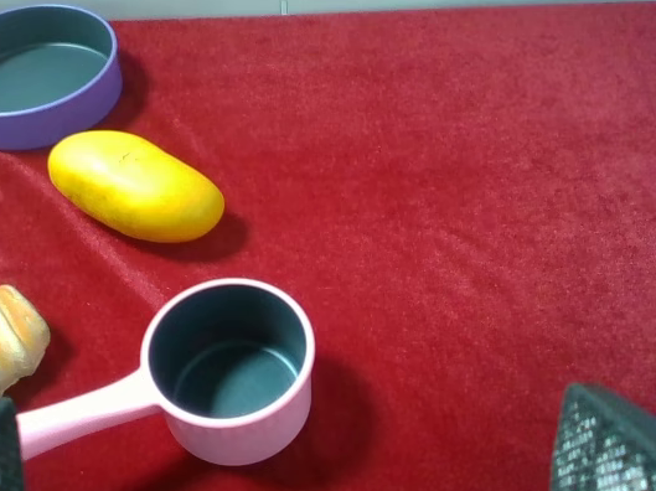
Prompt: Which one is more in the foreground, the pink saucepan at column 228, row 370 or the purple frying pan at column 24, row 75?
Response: pink saucepan

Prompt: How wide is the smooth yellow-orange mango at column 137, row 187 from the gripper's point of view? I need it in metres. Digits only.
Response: 0.06

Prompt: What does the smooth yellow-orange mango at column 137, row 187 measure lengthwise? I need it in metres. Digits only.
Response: 0.11

